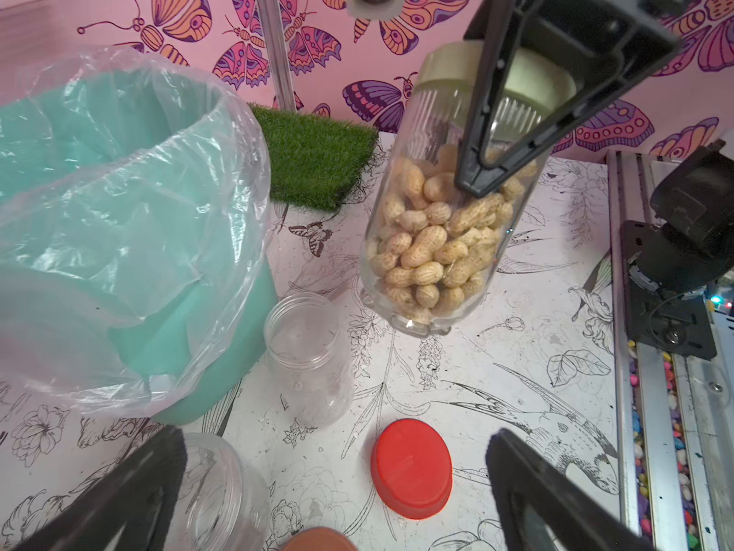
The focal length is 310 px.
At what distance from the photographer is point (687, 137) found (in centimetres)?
58.5

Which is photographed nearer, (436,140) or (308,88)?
(436,140)

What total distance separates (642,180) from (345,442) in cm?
62.5

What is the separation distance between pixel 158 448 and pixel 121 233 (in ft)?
0.384

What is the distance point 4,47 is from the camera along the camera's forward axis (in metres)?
0.345

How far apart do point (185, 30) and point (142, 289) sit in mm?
625

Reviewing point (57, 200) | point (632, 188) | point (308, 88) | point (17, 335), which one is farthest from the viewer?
point (308, 88)

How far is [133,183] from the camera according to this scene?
15.2 cm

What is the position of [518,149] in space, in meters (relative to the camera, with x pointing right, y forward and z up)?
(0.065, 0.140, 0.051)

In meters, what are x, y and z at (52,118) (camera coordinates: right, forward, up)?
(-0.281, 0.246, 0.131)

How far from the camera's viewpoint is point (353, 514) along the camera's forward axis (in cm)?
27.6

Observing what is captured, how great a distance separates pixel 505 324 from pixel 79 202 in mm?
411

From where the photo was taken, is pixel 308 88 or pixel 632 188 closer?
pixel 632 188

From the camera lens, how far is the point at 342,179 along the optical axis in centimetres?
55.7

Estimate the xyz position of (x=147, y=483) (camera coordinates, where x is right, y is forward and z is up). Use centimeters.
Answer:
(-5.3, 7.1, -4.7)

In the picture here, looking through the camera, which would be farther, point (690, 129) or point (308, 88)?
point (308, 88)

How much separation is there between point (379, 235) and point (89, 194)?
0.496ft

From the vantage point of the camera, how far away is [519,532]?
0.273 feet

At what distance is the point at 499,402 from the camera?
33.8 centimetres

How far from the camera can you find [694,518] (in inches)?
11.18

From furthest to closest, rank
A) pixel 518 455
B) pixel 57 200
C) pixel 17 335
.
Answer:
pixel 17 335 > pixel 57 200 > pixel 518 455

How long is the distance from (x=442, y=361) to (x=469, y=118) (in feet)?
0.913

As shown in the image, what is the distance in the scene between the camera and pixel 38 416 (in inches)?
12.80
